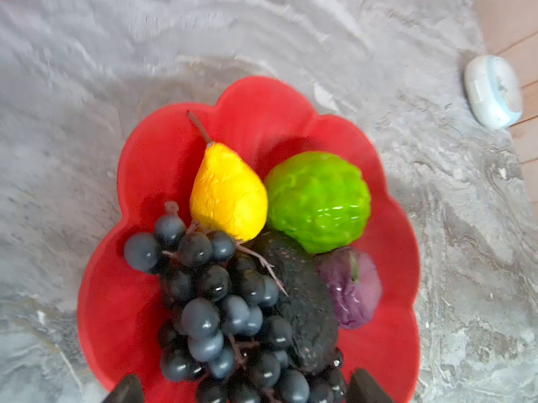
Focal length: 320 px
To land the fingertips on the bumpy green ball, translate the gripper 50 millimetres right, 1 millimetre up and 126 millimetres forward.
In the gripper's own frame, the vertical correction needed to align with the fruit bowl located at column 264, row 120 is 33 millimetres up.
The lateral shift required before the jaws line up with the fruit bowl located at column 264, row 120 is 18 millimetres right.
